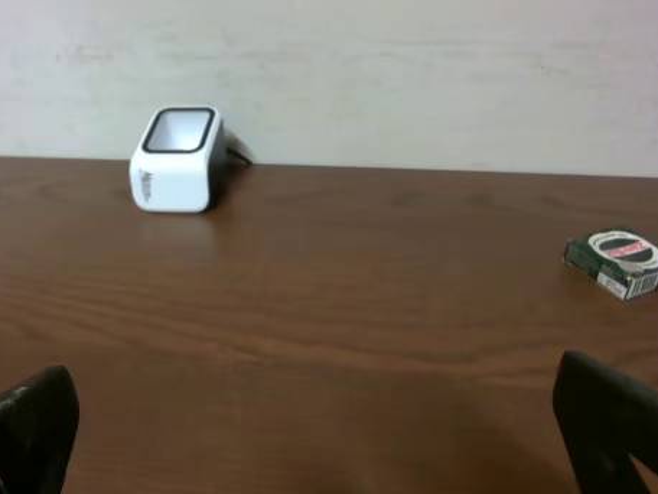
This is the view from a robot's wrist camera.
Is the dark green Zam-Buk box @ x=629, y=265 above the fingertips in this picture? Yes.
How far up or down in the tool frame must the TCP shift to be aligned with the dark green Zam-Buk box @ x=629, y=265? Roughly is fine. In the gripper's own frame, the vertical correction needed to align with the dark green Zam-Buk box @ x=629, y=265 is 111 mm down.
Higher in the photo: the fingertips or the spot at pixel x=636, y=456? The fingertips are higher in the photo.
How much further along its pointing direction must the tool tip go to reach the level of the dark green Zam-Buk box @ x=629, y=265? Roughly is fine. For the fingertips to be even with the dark green Zam-Buk box, the arm must advance 264 mm.
